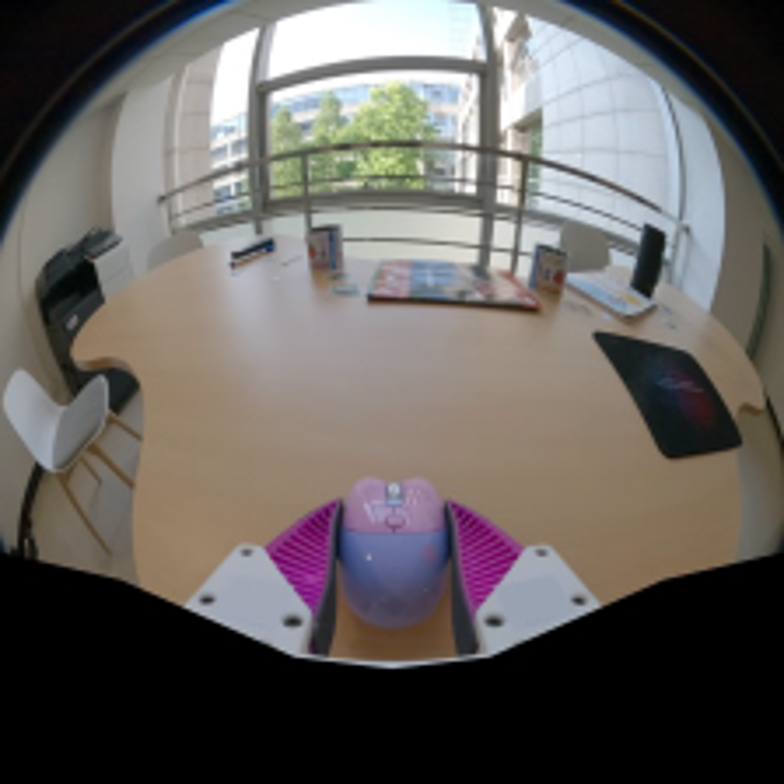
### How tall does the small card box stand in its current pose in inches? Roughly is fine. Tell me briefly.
It stands 3 inches high.

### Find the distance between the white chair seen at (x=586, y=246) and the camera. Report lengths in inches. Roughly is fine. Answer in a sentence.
The camera is 45 inches from the white chair seen at (x=586, y=246).

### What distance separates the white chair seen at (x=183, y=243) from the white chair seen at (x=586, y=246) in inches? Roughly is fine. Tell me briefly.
The distance is about 81 inches.

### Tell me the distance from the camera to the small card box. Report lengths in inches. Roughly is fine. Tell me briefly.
About 18 inches.

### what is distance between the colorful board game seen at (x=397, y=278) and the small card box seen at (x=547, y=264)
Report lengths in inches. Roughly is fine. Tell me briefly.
It comes to 11 inches.

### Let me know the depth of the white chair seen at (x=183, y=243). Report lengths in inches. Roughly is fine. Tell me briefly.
Somewhere near 47 inches.

